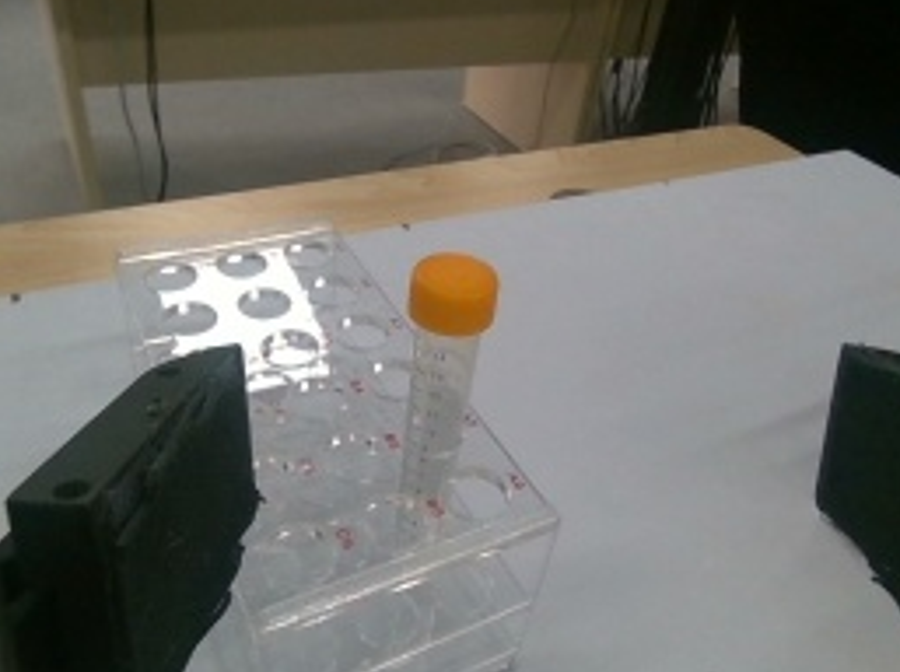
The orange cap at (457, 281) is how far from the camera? Looks like 17.7 centimetres.
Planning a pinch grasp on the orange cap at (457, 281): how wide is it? 1.9 centimetres
